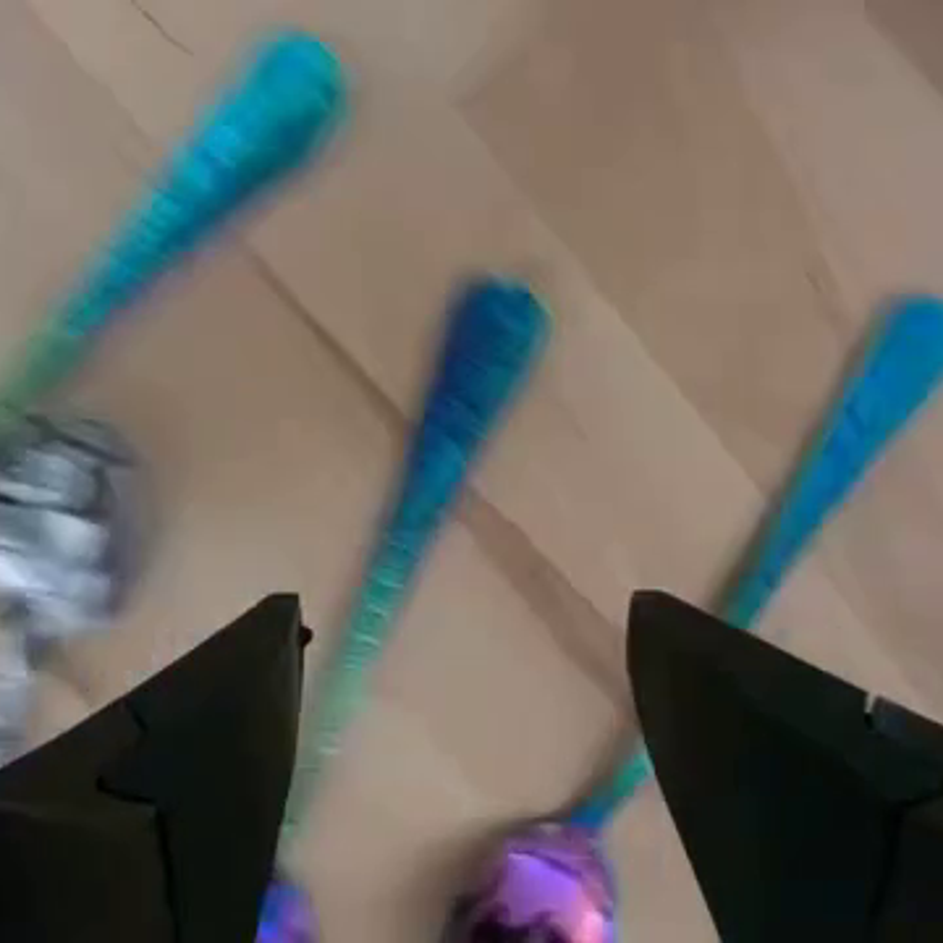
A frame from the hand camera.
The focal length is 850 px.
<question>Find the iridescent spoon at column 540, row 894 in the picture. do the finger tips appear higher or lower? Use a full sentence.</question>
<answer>The finger tips are higher in the picture.</answer>
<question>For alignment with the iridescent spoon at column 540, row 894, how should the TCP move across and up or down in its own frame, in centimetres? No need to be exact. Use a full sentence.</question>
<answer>It's 2 cm to the right and 11 cm down in the gripper's frame.</answer>
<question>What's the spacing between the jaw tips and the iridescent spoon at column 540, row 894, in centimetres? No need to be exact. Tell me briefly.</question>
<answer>Roughly 13 cm.</answer>
